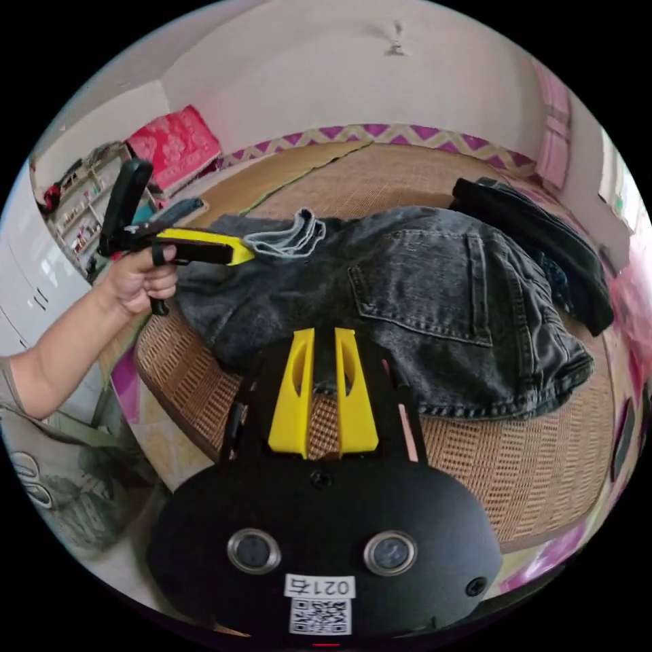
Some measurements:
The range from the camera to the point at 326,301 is 32.7 centimetres.
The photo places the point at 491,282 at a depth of 25.2 centimetres.
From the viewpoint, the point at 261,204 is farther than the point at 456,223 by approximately 33.6 centimetres.
